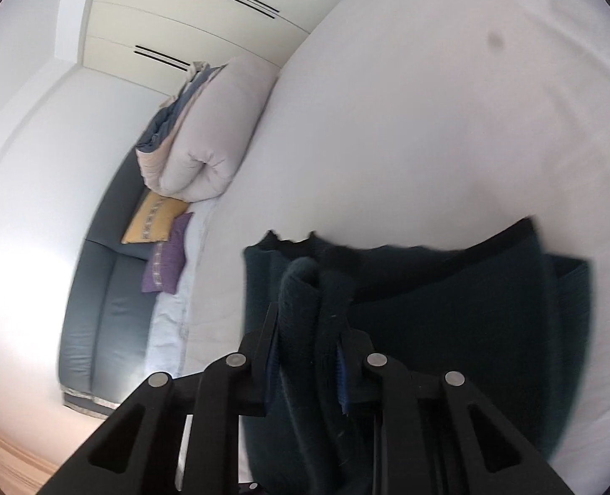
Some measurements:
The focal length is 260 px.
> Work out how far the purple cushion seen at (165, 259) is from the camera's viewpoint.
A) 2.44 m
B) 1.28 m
B
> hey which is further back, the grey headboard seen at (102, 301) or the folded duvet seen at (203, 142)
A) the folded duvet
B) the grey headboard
B
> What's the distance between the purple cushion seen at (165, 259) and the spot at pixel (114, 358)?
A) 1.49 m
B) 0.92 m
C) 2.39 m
B
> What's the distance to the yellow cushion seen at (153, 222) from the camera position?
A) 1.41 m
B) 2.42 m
A
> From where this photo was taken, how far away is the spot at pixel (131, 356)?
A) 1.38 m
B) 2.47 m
A
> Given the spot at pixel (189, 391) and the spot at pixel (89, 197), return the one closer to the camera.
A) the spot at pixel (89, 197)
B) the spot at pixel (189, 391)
B
